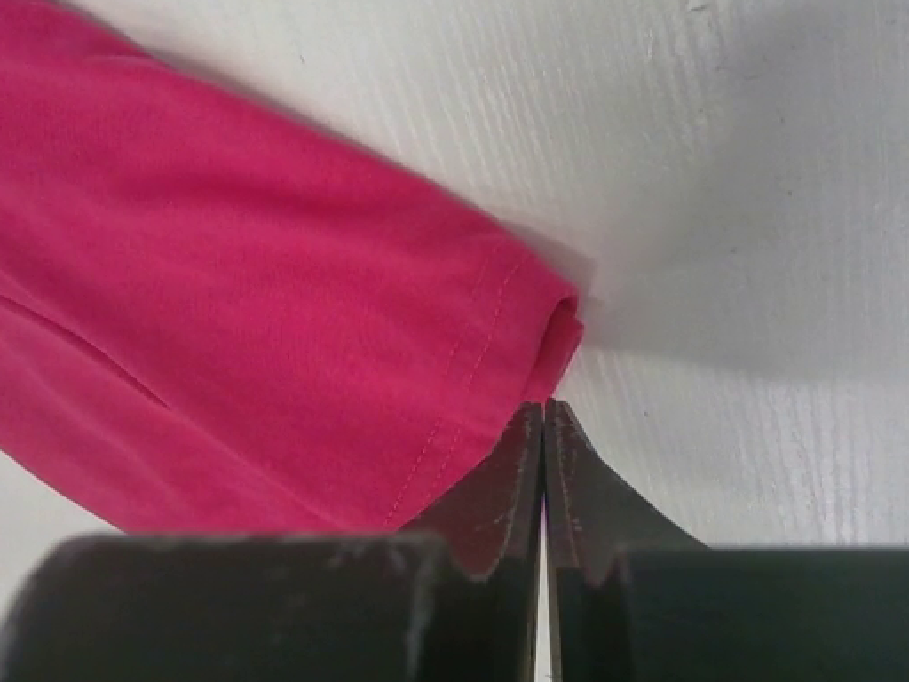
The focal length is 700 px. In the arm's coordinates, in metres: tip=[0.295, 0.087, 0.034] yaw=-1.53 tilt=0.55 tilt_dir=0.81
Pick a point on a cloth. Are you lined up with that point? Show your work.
Cloth: pixel (251, 325)
Going straight down, the gripper lands at: (583, 363)
Error right in the image ≈ -0.098 m
Error up in the image ≈ -0.005 m (measured in the arm's xy plane; from this camera angle, the point appears above the landing spot)
Image right, in the arm's axes = (cos(yaw), sin(yaw)) = (cos(-1.53), sin(-1.53)) = (0.041, -0.999)
Image up, in the arm's axes = (-sin(yaw), cos(yaw)) = (0.999, 0.041)
Move = error right · image right + error up · image up = -0.098 · (0.041, -0.999) + (-0.005) · (0.999, 0.041) = (-0.009, 0.098) m
Target = tip + move = (0.295, 0.087) + (-0.009, 0.098) = (0.286, 0.185) m
Distance to move = √((-0.009)² + 0.098²) = 0.098 m
Lined up (within 0.02 m)? 0.098 ≥ 0.02, so no
